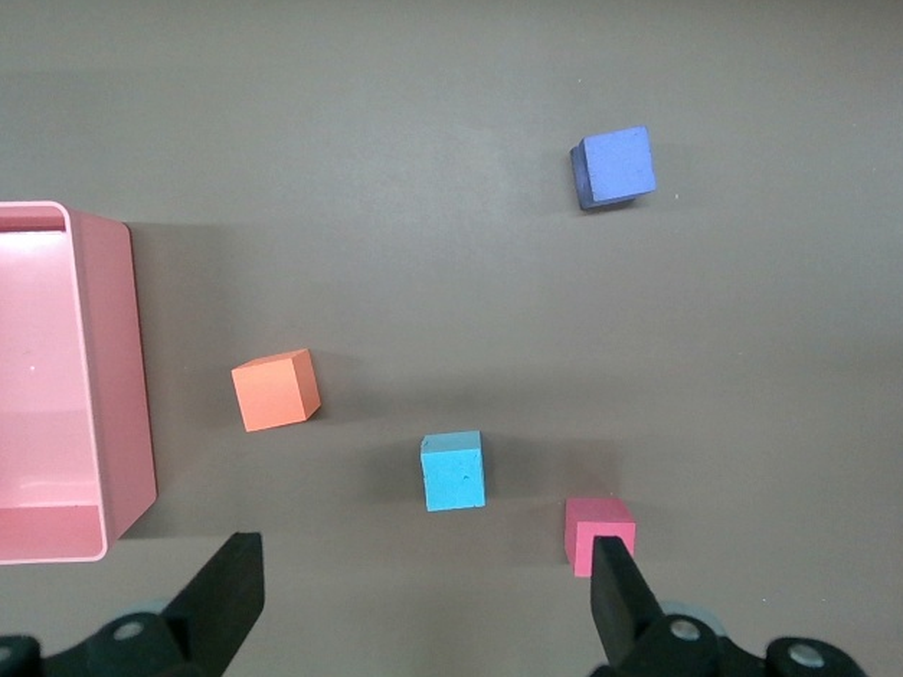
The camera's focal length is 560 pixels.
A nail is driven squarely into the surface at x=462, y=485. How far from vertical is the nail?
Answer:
1°.
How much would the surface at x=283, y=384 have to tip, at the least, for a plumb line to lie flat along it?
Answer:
83°.
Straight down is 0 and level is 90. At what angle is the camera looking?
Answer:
8°.
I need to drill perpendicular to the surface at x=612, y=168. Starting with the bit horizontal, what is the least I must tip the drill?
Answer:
87°.
